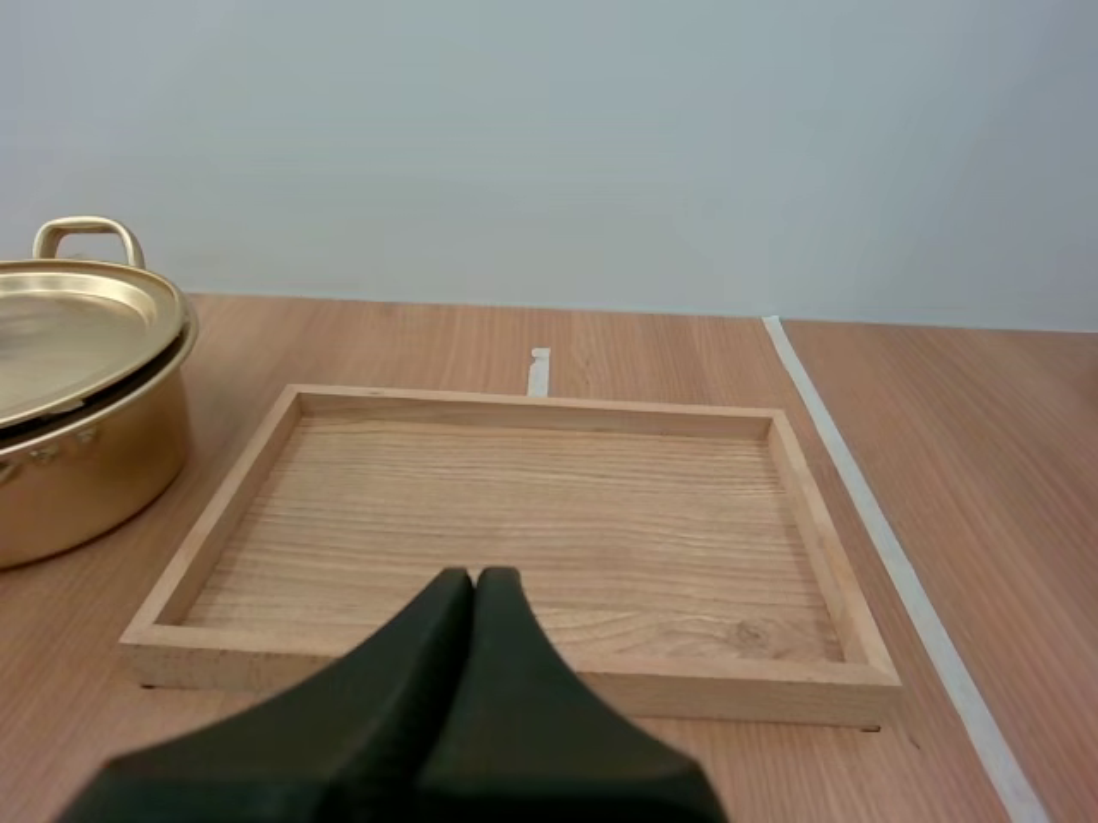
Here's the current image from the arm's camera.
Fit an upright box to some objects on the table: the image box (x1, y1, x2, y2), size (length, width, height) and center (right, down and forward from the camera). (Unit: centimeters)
wooden tray: [122, 386, 899, 727], [25.5, 15.7, 2.4], [-1.1, 4.9, 28.4] cm

